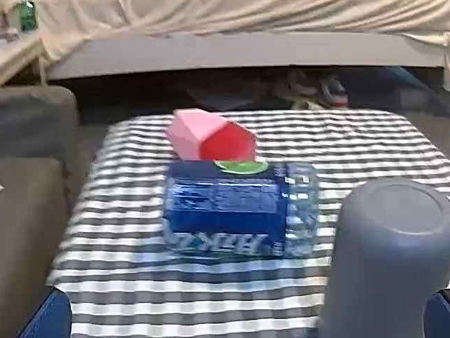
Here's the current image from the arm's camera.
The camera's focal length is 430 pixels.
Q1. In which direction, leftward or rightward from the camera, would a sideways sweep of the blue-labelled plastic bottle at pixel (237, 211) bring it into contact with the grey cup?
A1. rightward

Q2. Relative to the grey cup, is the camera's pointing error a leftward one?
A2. yes

